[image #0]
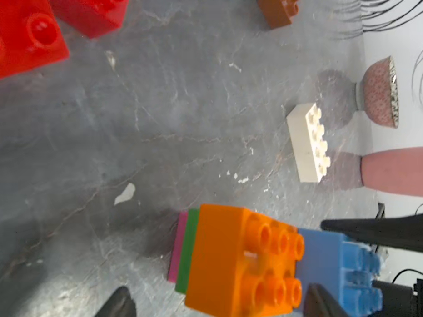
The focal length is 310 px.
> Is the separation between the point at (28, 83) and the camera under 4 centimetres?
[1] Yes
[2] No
[2]
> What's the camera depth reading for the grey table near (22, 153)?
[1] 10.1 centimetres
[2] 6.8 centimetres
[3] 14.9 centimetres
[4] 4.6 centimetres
[1]
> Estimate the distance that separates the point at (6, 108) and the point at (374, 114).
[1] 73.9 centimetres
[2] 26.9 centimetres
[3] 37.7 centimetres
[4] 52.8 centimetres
[4]
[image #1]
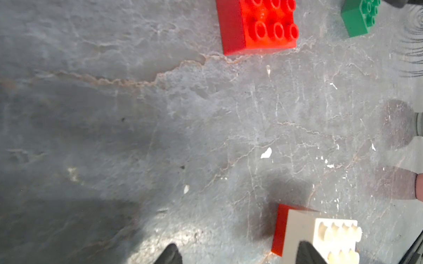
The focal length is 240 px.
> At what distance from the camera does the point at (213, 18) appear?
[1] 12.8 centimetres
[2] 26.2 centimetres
[1]
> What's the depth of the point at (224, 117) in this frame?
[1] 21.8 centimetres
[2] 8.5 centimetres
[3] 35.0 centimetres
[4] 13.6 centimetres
[4]
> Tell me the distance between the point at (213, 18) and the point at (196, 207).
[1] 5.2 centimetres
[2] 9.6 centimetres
[2]
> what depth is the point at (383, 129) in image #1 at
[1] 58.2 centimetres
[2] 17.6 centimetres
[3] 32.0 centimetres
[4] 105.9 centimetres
[3]
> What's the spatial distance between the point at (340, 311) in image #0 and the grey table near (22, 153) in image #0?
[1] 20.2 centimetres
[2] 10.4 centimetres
[2]
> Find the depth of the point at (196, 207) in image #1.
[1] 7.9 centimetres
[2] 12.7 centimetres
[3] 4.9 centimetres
[2]
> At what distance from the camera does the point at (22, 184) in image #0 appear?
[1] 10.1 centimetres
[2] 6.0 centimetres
[1]
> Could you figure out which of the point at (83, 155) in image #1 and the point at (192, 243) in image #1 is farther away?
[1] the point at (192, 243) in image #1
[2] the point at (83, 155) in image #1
[1]
